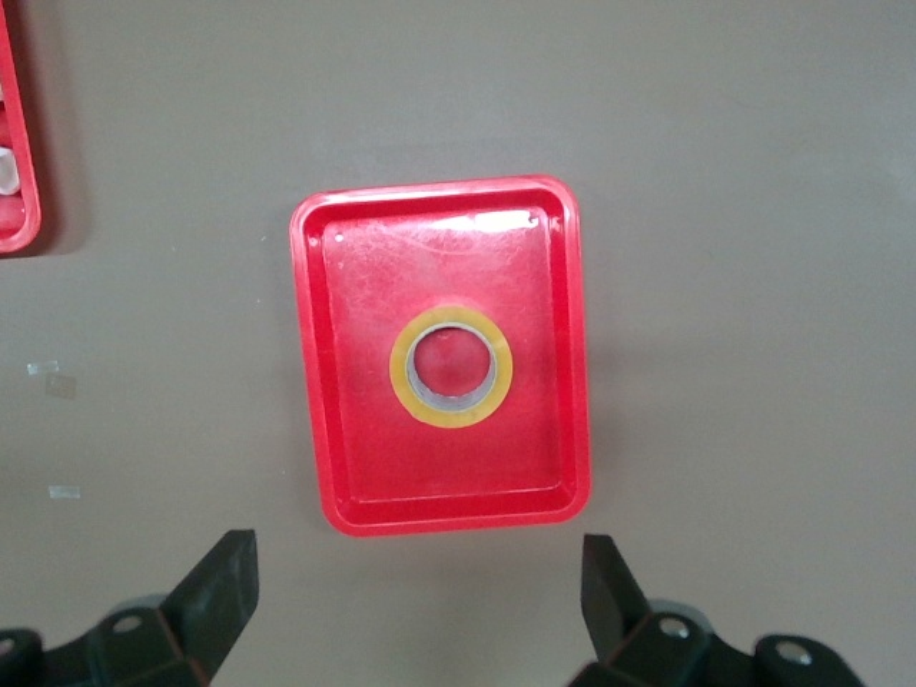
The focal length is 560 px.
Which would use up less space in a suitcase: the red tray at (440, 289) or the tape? the tape
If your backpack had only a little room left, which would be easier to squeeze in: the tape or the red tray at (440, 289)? the tape
